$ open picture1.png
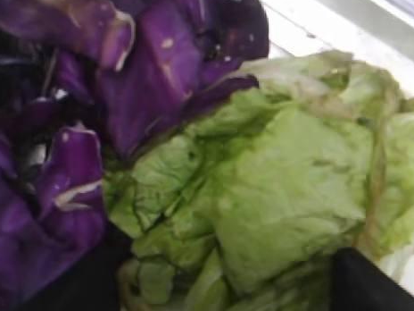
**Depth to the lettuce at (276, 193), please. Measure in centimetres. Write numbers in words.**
ten centimetres

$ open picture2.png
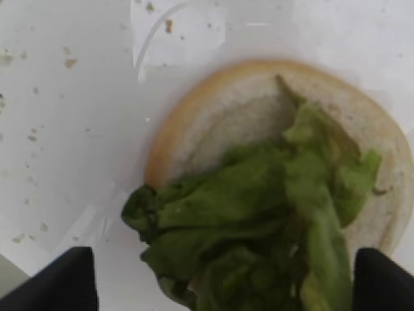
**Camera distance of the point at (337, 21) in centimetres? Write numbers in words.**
thirteen centimetres

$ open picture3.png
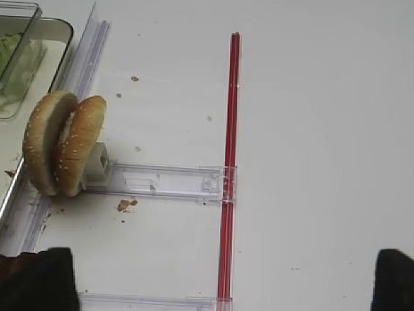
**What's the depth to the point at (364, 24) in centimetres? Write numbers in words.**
fifty-seven centimetres

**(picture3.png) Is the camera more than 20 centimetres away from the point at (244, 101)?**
yep

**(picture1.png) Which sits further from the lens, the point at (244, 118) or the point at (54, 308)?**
the point at (244, 118)

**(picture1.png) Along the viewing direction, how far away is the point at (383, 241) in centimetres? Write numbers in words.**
twelve centimetres

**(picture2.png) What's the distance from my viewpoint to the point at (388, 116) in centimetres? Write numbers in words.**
thirteen centimetres

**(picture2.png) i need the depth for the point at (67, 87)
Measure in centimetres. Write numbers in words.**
fifteen centimetres

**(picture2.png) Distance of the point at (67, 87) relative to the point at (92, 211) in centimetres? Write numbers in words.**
five centimetres

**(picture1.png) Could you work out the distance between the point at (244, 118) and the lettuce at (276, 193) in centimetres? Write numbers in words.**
two centimetres

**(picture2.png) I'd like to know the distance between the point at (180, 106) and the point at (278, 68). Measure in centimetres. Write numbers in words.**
three centimetres

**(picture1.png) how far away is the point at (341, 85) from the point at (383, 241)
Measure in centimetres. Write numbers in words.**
five centimetres

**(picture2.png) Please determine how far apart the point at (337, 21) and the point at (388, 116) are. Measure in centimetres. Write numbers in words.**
three centimetres

